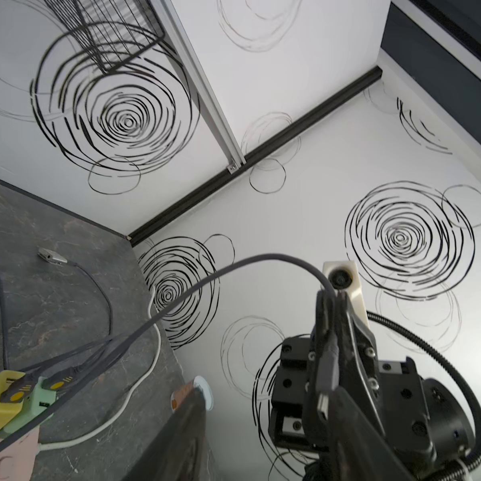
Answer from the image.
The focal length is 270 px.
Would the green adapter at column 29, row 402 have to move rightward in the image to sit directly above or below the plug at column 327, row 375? Yes
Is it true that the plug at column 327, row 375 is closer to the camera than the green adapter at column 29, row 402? Yes
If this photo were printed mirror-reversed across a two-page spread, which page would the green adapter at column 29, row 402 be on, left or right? Right
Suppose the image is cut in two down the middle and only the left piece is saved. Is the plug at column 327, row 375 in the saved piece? No
